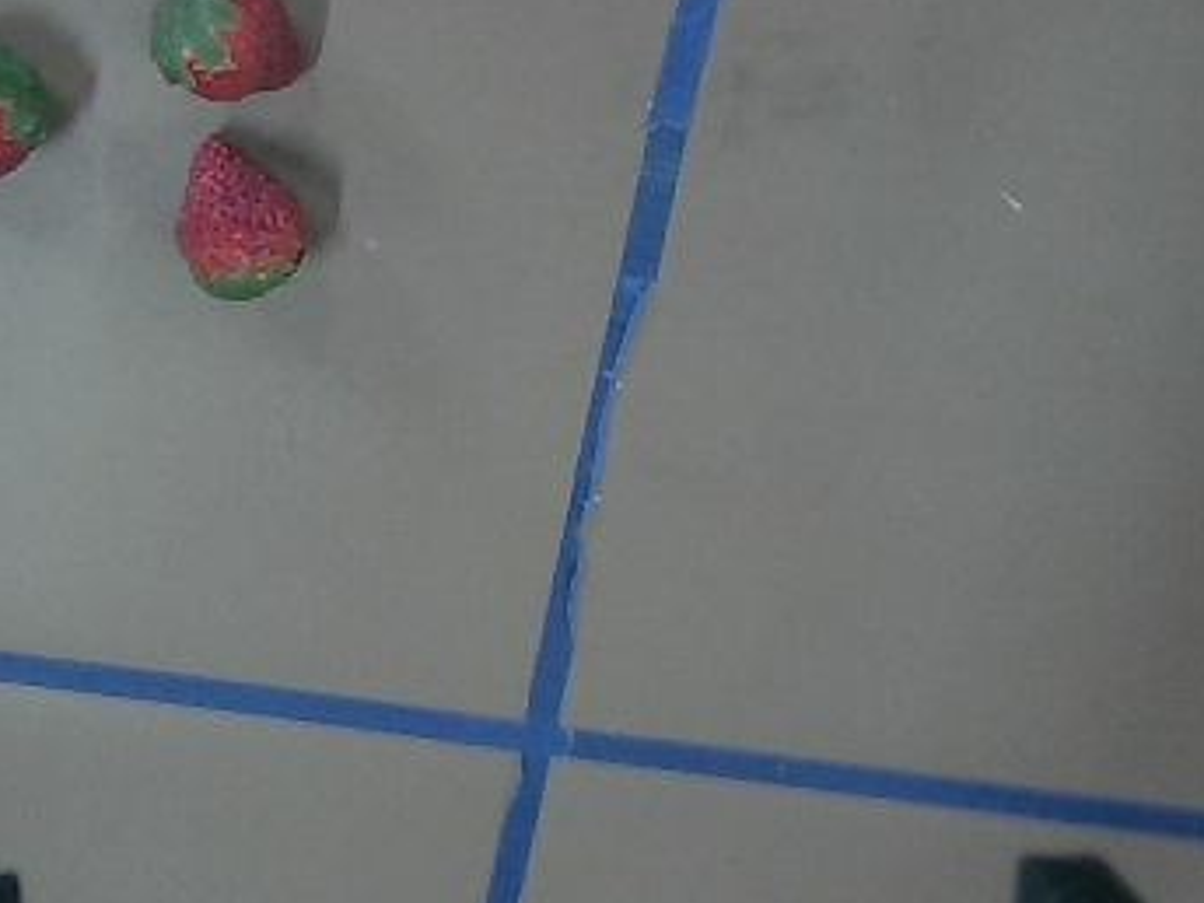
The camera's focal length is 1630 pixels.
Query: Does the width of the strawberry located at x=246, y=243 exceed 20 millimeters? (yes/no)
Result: Yes.
